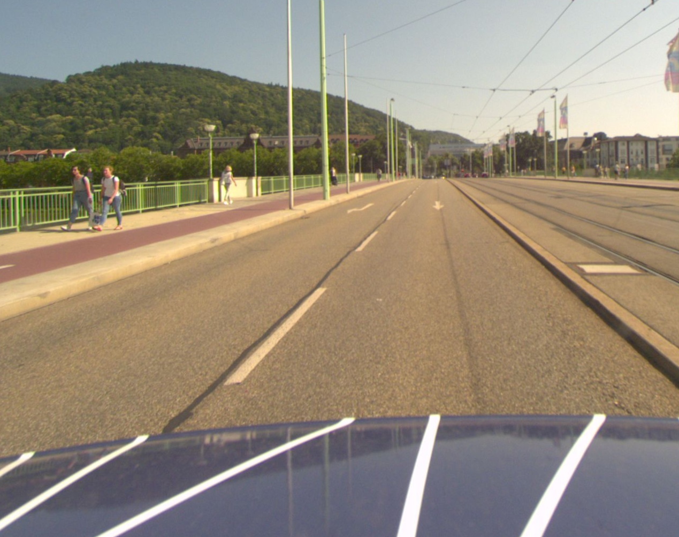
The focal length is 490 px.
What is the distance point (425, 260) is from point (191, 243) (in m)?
5.61

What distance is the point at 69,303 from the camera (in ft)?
24.6

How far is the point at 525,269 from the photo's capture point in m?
7.54

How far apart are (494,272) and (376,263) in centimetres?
226

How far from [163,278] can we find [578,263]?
6858mm

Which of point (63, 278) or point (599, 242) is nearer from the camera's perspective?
point (63, 278)

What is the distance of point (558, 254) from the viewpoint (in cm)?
809

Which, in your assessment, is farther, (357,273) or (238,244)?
(238,244)

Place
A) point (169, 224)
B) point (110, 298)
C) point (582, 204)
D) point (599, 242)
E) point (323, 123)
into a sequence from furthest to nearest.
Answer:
point (323, 123) → point (582, 204) → point (169, 224) → point (599, 242) → point (110, 298)

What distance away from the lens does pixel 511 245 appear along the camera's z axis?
31.9 ft

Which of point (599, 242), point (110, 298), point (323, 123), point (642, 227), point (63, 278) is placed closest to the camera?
point (110, 298)

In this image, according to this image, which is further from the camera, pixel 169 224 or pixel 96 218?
pixel 169 224

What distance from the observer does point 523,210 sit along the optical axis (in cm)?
1630

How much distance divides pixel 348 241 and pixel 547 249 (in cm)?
486

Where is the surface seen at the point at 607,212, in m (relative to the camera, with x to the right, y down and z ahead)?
(8.51, -1.62, 14.18)

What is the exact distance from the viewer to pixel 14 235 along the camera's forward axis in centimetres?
1353

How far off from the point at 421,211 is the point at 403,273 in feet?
36.5

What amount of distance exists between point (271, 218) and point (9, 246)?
6.83 m

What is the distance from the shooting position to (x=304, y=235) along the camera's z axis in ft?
44.9

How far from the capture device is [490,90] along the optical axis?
72.4 feet

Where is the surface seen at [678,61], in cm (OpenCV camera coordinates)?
(2063, -1227, 2481)

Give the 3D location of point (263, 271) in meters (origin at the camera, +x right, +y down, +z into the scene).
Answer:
(-1.23, 0.01, 9.05)

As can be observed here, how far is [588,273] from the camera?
6643 mm
